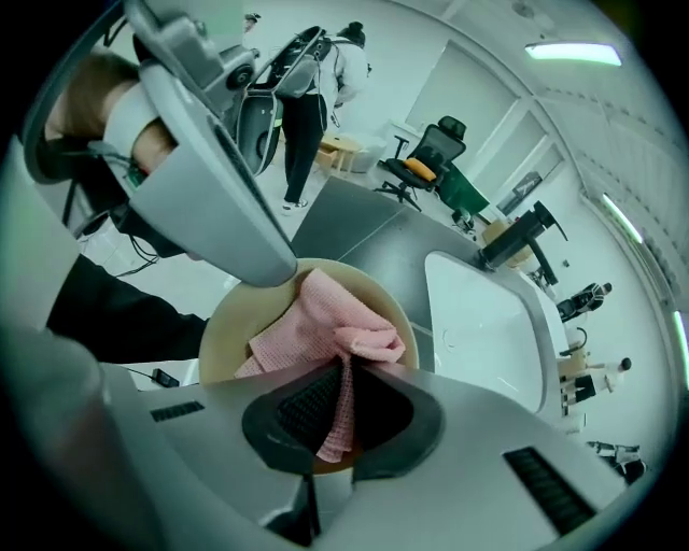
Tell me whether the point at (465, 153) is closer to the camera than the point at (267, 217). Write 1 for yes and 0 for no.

0

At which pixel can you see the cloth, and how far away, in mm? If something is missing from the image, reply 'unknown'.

(322, 318), 110 mm

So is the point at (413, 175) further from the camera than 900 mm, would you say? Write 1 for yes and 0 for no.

1

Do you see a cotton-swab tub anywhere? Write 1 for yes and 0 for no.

0

